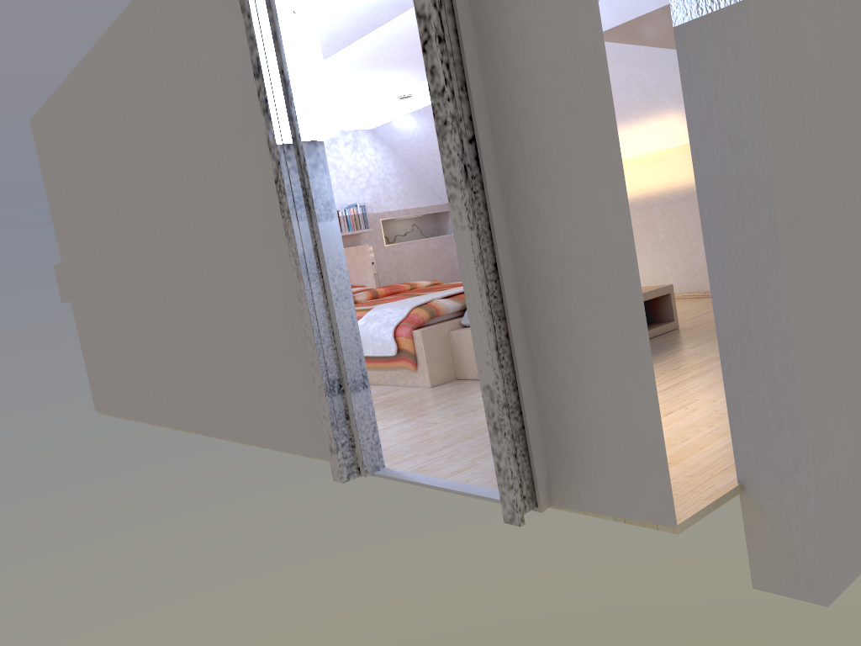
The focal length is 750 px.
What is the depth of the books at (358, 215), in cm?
773.1
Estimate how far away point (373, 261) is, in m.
7.94
